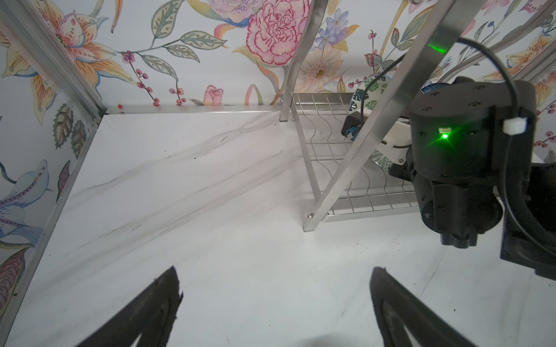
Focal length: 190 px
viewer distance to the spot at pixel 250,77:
489 mm
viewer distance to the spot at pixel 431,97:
169 mm
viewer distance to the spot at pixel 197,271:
305 mm
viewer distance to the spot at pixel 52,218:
368 mm
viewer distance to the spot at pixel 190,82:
473 mm
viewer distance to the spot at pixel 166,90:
478 mm
